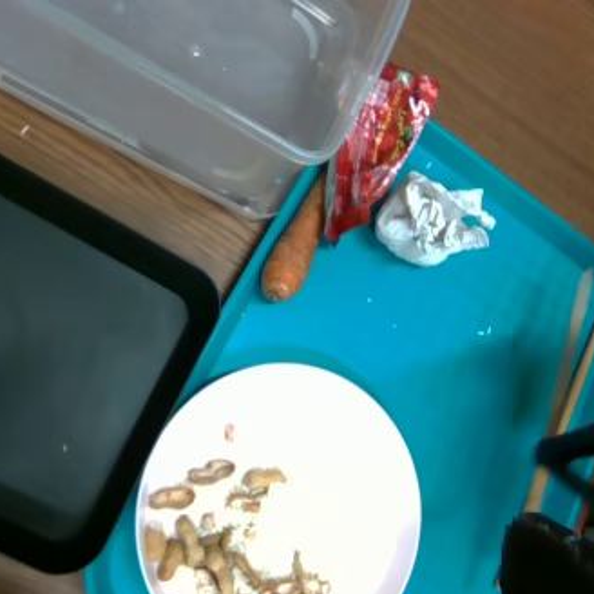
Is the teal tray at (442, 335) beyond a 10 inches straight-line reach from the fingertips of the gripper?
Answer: yes
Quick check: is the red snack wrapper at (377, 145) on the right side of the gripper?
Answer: yes
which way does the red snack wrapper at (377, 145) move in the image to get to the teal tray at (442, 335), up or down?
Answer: down
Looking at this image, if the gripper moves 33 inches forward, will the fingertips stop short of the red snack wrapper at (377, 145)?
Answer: no
